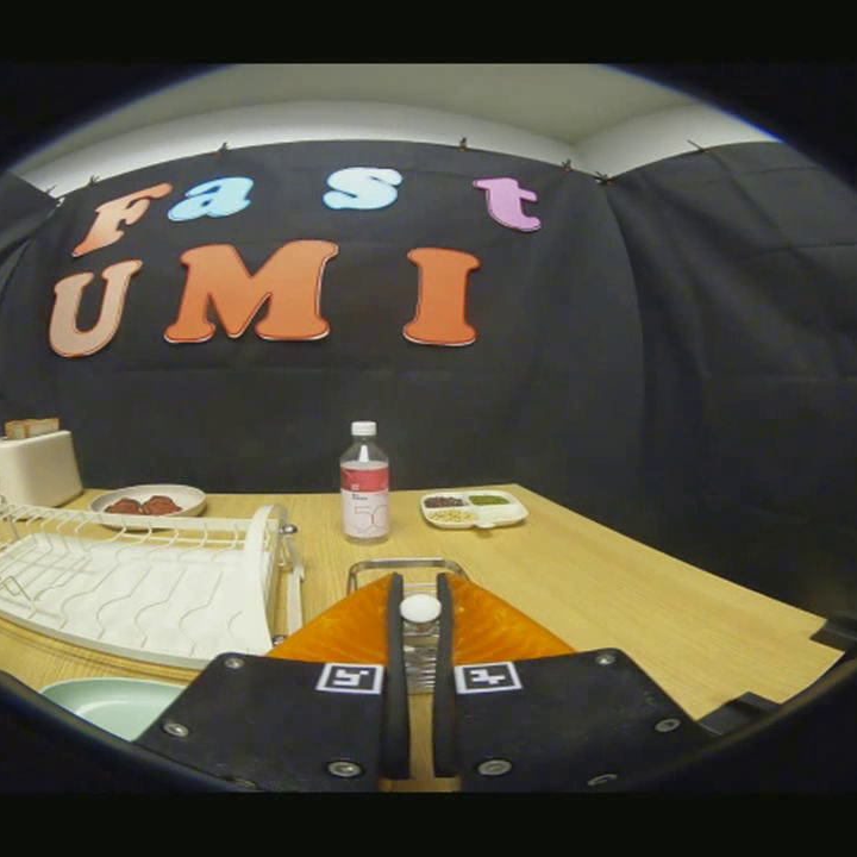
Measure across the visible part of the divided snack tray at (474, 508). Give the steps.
Actual span ≈ 16.7 cm
Edge pixels: (421, 511), (525, 507)
Apparent span = sqrt((525 - 421)^2 + (511 - 507)^2) = 104 px
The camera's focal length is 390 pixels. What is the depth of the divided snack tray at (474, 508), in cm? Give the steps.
Distance from the camera = focal length * actual span / apparent span = 390 * 16.7 / 104 = 62.6 cm
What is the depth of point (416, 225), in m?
0.72
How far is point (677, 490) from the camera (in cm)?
75.9
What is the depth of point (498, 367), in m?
0.80
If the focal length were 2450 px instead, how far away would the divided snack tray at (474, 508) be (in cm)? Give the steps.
Distance from the camera = focal length * actual span / apparent span = 2450 * 16.7 / 104 = 393.4 cm
